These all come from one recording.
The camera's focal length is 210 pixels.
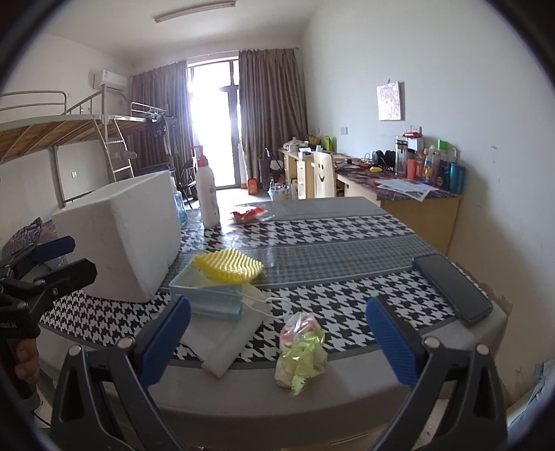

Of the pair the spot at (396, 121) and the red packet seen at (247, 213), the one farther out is the spot at (396, 121).
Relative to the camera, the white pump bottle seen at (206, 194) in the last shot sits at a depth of 464 millimetres.
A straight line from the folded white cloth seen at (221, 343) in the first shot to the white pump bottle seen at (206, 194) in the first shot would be 353 millimetres long.
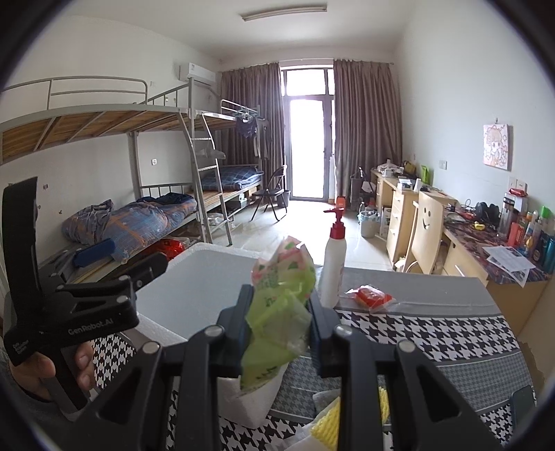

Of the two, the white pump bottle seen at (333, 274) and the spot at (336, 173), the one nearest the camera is the white pump bottle seen at (333, 274).
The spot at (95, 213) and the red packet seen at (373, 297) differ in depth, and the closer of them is the red packet seen at (373, 297).
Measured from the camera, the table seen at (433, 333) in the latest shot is 295 millimetres away.
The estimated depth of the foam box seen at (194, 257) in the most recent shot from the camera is 290 millimetres.
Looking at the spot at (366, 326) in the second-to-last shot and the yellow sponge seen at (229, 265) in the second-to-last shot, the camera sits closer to the spot at (366, 326) in the second-to-last shot.
